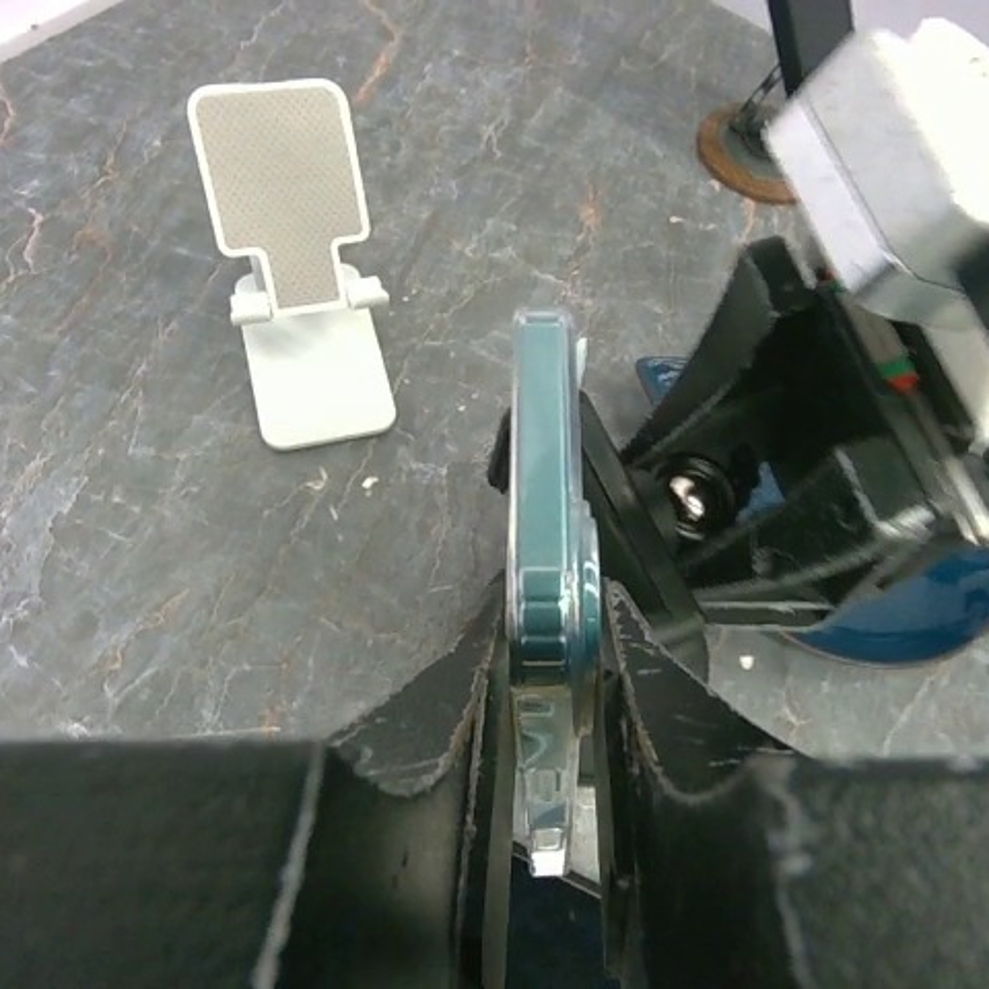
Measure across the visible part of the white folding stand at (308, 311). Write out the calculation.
Real span ≈ 15.8 cm
Opposite edges: (263, 85), (334, 438)
Span in the image = sqrt((334 - 263)^2 + (438 - 85)^2) = 360 px
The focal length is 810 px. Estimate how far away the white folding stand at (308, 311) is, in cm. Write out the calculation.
Distance from the camera = focal length * real span / span in the image = 810 * 15.8 / 360 = 35.5 cm
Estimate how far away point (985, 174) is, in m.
0.12
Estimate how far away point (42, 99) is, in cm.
47.1
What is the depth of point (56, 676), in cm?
33.3
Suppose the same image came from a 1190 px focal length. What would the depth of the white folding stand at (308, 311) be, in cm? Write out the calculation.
Distance from the camera = focal length * real span / span in the image = 1190 * 15.8 / 360 = 52.2 cm
